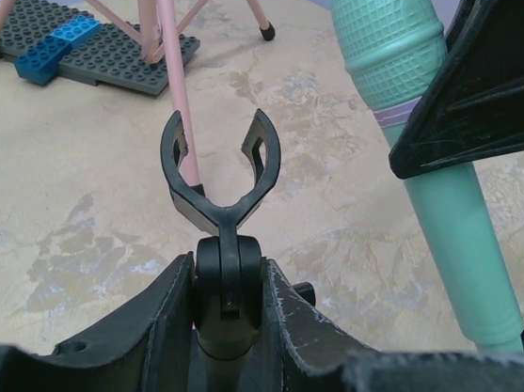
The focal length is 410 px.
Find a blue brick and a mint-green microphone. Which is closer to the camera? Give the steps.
Blue brick: pixel (35, 64), depth ≈ 44.5 cm
Mint-green microphone: pixel (387, 24), depth ≈ 16.7 cm
Comparison: 16.7 < 44.5
Closer to the camera: mint-green microphone
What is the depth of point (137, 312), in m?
0.093
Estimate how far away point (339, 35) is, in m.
0.184
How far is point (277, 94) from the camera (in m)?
0.506
